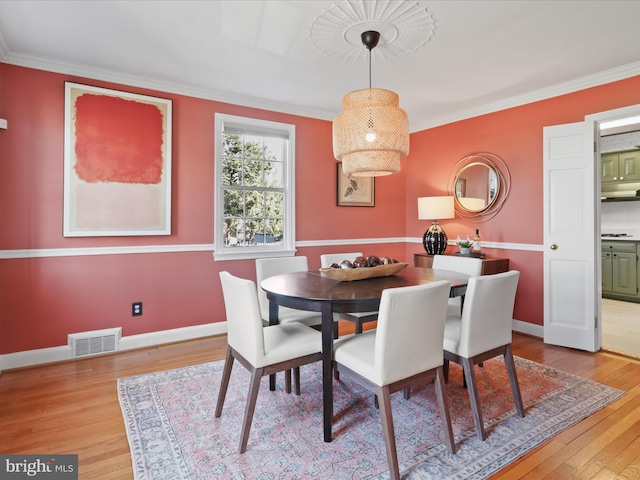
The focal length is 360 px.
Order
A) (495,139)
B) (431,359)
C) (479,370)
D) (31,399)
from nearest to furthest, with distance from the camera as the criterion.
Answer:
(431,359)
(31,399)
(479,370)
(495,139)

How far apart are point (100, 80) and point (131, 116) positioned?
14.7 inches

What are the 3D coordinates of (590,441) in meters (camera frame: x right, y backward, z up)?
(1.47, -1.94, -1.09)

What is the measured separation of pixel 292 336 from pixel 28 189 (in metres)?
2.53

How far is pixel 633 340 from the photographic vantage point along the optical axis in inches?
139

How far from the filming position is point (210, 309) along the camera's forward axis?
3.77m

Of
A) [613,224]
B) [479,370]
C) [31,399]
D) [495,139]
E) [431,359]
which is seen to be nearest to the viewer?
[431,359]

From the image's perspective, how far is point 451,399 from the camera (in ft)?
7.86

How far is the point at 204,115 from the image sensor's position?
3668 millimetres

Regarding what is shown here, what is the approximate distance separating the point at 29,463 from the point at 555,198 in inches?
171

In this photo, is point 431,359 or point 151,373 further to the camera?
point 151,373

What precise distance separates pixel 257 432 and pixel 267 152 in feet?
9.83

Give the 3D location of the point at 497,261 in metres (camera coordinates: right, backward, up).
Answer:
(1.90, -3.84, -0.23)

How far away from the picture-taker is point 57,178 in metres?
3.00

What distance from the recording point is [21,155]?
2879 millimetres

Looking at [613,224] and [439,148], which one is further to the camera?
[613,224]

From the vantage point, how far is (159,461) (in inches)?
69.9

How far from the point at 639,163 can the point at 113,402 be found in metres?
6.91

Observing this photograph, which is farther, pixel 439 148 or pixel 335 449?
pixel 439 148

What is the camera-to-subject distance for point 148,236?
11.2ft

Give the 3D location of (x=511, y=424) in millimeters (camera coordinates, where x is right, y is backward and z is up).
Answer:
(1114, -2086, -1073)

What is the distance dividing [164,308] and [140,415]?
1435 mm

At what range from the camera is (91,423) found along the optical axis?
84.0 inches
